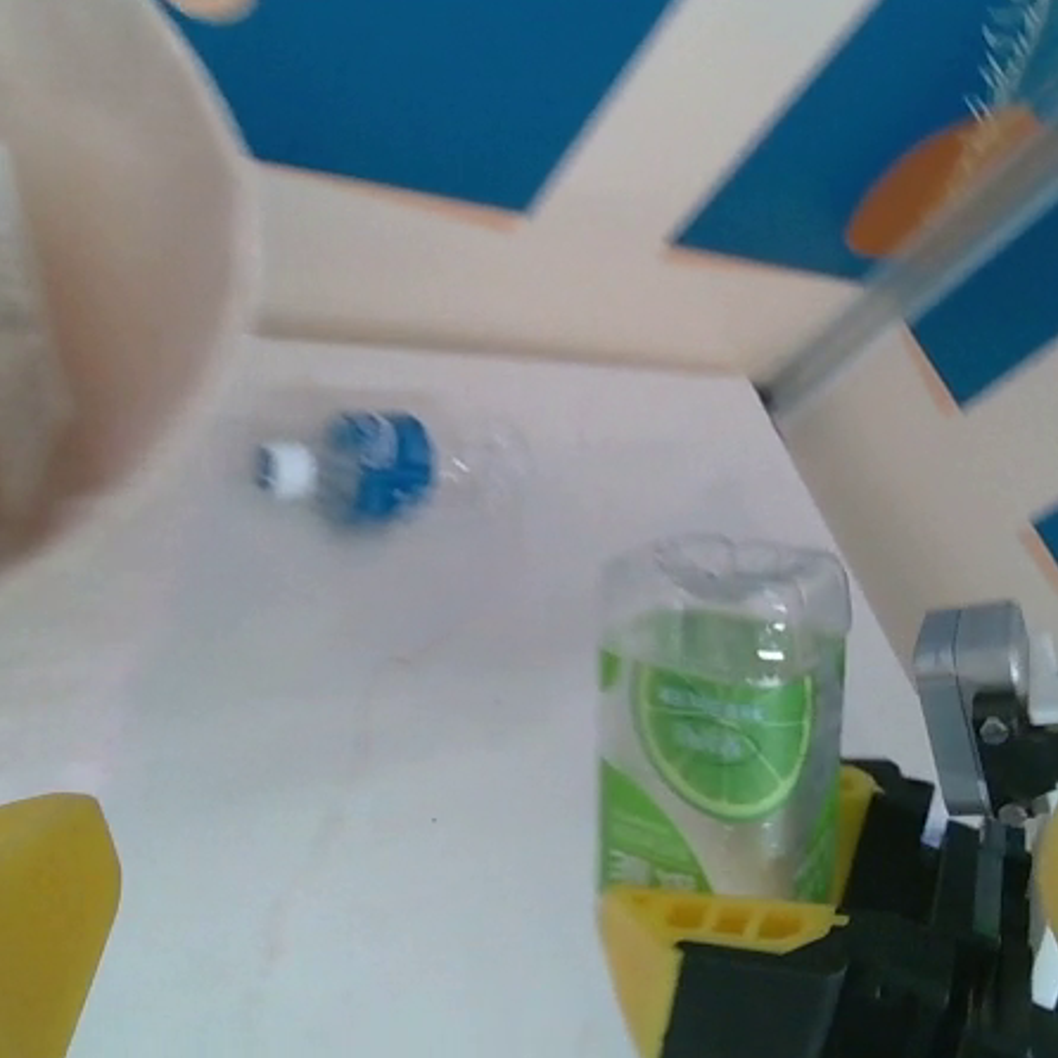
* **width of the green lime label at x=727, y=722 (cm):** 4.2
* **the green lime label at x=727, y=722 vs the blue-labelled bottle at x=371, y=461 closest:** green lime label
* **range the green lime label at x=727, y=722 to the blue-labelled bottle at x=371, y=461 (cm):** 32.3
